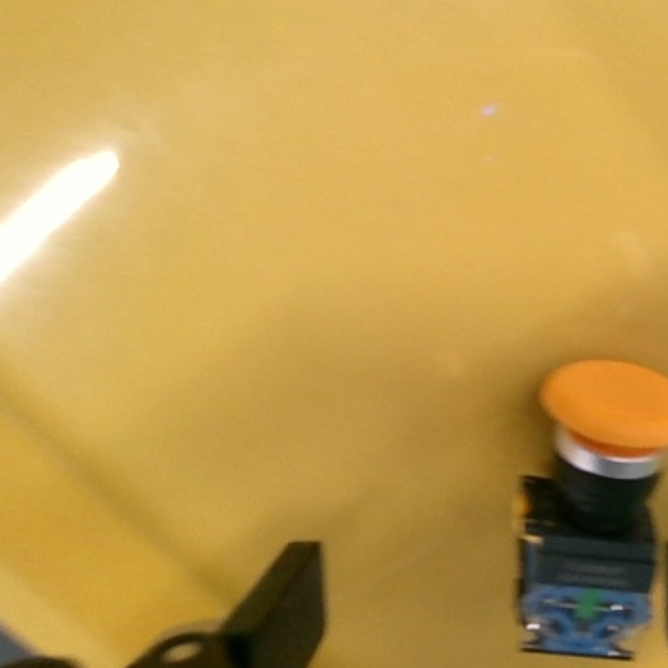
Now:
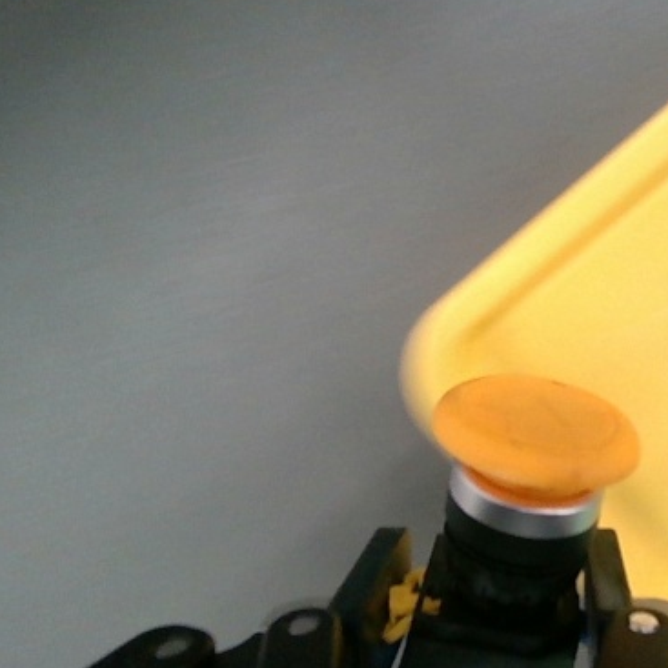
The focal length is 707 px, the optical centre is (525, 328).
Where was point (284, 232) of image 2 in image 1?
out of view
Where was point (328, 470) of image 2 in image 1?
out of view
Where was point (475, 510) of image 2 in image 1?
moved
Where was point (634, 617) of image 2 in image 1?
on the gripper
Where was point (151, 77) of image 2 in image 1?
out of view
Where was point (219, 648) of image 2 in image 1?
on the gripper
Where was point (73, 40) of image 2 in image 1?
out of view
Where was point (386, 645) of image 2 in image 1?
on the gripper
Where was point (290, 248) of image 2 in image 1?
out of view
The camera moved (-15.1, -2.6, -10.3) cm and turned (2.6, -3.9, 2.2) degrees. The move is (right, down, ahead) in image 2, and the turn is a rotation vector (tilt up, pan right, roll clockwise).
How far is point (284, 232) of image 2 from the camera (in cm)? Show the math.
Match in image 1: out of view, so can't triangulate
Depth: about 28.2 cm
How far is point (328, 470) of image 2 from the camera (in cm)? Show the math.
Match in image 1: out of view, so can't triangulate
Depth: about 31.1 cm
